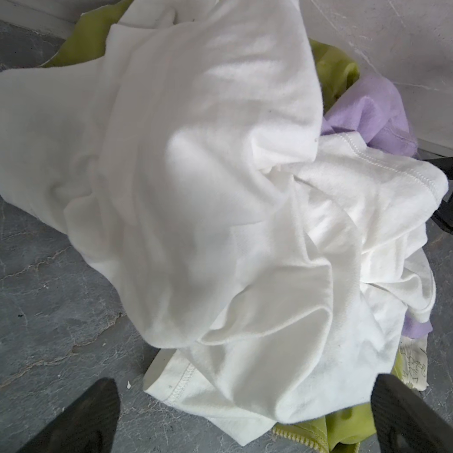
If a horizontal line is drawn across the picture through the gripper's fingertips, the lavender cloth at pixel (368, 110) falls above it.
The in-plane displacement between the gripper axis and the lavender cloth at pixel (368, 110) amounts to 9.7 centimetres right and 6.7 centimetres up.
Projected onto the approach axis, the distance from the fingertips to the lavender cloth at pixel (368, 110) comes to 18.0 centimetres.
